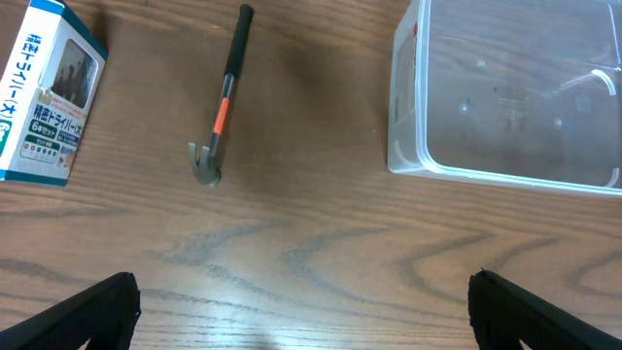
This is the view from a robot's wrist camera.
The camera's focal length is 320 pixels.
fingertip-nearest of the box at [56, 59], the container at [503, 110]	The box
